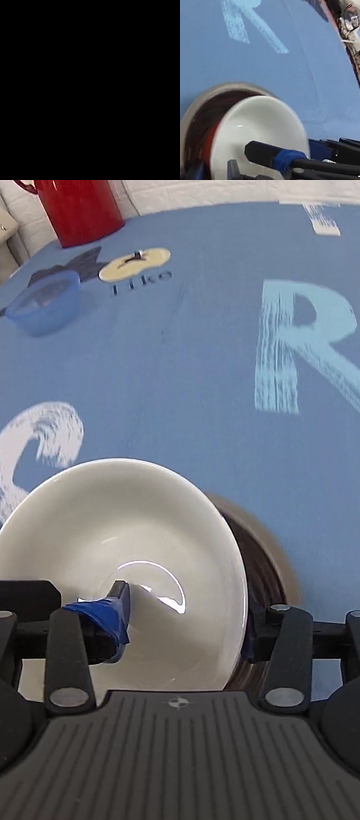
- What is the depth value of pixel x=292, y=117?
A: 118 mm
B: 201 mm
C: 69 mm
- B
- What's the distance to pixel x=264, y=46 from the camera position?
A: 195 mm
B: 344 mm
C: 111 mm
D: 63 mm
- B
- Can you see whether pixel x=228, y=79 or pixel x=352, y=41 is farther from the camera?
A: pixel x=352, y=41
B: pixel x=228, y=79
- A
